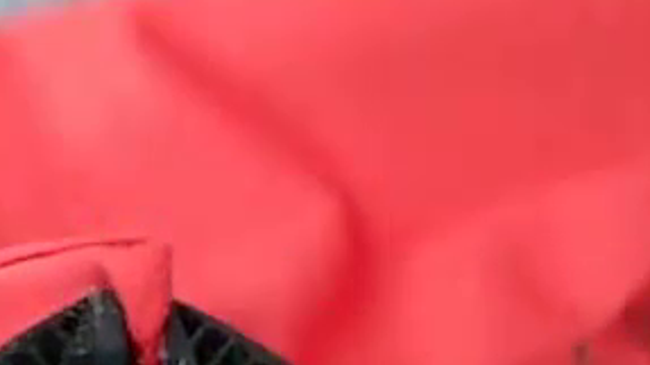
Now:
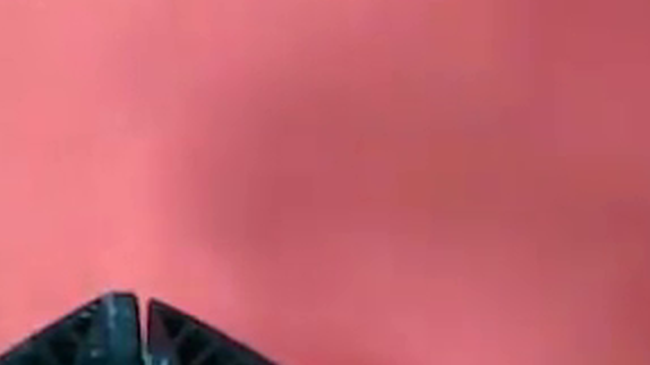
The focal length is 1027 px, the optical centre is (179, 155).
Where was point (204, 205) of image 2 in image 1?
hidden
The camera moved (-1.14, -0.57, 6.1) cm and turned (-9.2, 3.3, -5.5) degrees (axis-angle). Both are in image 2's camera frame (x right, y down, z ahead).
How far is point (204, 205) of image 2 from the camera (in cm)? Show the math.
Same point in image 1: hidden, so can't triangulate
Estimated depth ~ 15.8 cm
